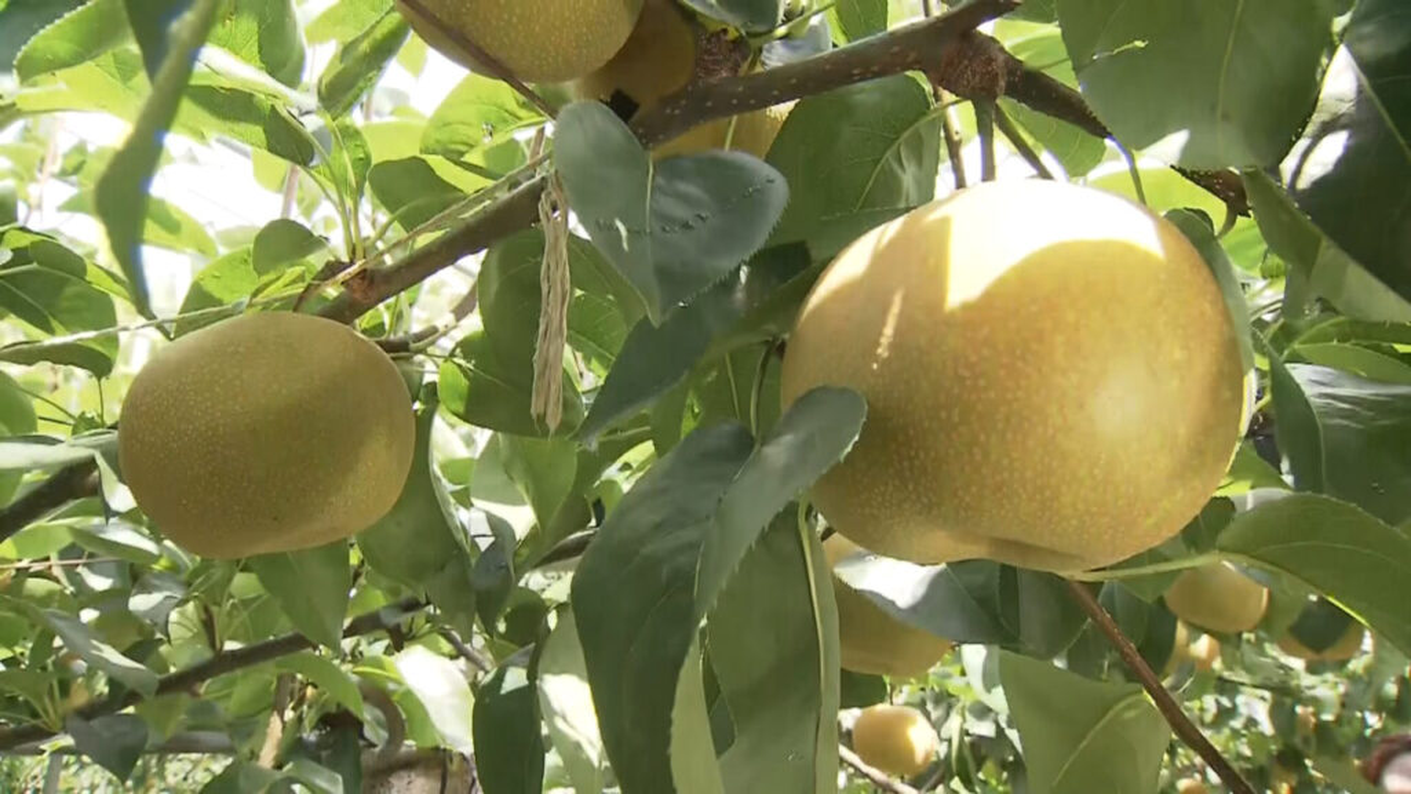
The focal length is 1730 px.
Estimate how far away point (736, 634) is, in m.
0.42
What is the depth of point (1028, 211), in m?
0.40
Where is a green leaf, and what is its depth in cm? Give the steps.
Location: (651, 601)
Endpoints: (623, 787), (688, 437)
Size in pixels = sqrt((688 - 623)**2 + (787 - 437)**2) = 356 px
Physical size ~ 8.0 cm
Distance = focal length * physical size / size in pixels = 1730 * 8.0 / 356 = 38.9 cm
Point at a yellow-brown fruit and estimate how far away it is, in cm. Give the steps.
Location: (1023, 381)
Endpoints: (786, 377), (1239, 381)
Size in pixels = sqrt((1239 - 786)**2 + (381 - 377)**2) = 453 px
Physical size ~ 10.1 cm
Distance = focal length * physical size / size in pixels = 1730 * 10.1 / 453 = 38.6 cm
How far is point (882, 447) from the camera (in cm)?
38.8
